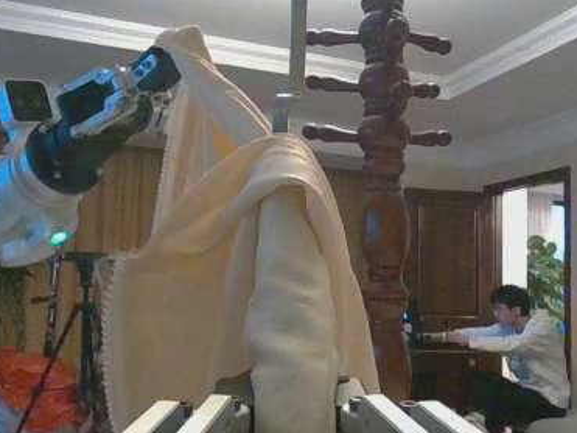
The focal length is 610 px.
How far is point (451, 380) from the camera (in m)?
3.724
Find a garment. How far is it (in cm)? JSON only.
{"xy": [534, 351], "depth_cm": 368.5}
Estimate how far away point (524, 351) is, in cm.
369.0
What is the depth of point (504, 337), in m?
3.732
